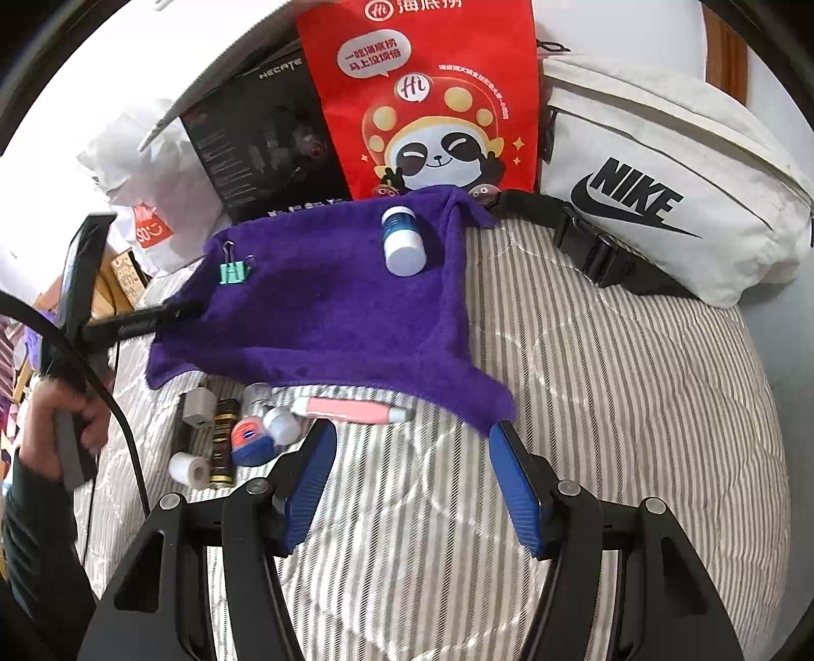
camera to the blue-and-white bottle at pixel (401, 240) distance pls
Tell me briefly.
The blue-and-white bottle at pixel (401, 240) is at a depth of 26.8 cm.
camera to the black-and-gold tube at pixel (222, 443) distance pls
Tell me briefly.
The black-and-gold tube at pixel (222, 443) is at a depth of 21.6 cm.
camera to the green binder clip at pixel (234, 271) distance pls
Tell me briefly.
The green binder clip at pixel (234, 271) is at a depth of 33.5 cm.
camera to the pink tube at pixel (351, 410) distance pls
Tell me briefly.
The pink tube at pixel (351, 410) is at a depth of 21.5 cm.
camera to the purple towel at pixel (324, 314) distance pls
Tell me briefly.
The purple towel at pixel (324, 314) is at a depth of 28.1 cm.
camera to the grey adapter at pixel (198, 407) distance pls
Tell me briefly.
The grey adapter at pixel (198, 407) is at a depth of 22.4 cm.
